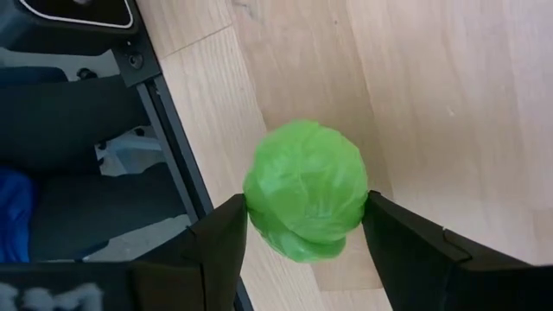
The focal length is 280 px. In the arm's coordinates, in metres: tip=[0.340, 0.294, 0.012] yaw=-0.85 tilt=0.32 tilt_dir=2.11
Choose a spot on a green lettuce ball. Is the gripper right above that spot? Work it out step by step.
Green lettuce ball: at (304, 190)
Where the gripper would land: (303, 204)
Gap right in the picture ≈ 0.003 m
Gap up in the picture ≈ 0.012 m
Picture right, in the arm's axes = (cos(yaw), sin(yaw)) = (cos(-0.85), sin(-0.85)) = (0.660, -0.751)
Picture up, in the arm's axes = (-sin(yaw), cos(yaw)) = (0.751, 0.660)
Move = gap right × picture right + gap up × picture up = 0.003 × (0.660, -0.751) + 0.012 × (0.751, 0.660) = (0.011, 0.006) m
Goal = tip + move = (0.340, 0.294) + (0.011, 0.006) = (0.351, 0.300) m
Distance to move = √(0.011² + 0.006²) = 0.013 m
Lined up (within 0.02 m)? 0.013 < 0.02, so yes
